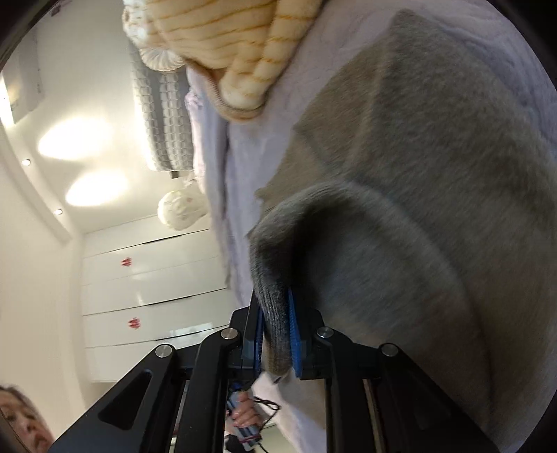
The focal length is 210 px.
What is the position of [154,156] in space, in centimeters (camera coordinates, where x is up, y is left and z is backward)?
(61.5, 92.9, -139.9)

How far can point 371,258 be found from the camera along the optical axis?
0.339ft

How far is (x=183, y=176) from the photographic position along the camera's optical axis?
78.96 inches

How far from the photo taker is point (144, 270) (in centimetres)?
206.0

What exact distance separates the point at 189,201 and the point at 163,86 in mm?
1297

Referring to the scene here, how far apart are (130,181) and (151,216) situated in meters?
0.64

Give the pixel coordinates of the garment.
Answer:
[417, 174]

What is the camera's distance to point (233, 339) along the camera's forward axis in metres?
0.07

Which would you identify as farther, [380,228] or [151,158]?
[151,158]

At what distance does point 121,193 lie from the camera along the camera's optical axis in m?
1.87

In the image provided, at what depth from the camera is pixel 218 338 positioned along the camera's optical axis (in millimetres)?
75

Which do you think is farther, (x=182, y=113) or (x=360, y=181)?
(x=182, y=113)

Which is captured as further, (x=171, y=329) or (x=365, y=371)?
(x=171, y=329)

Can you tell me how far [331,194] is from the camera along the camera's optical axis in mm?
105

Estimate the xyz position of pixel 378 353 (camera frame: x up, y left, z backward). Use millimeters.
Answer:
(-46, -41, -67)

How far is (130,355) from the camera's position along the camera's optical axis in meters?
1.57

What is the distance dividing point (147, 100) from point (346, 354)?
1.58 meters

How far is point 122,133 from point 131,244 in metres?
1.34
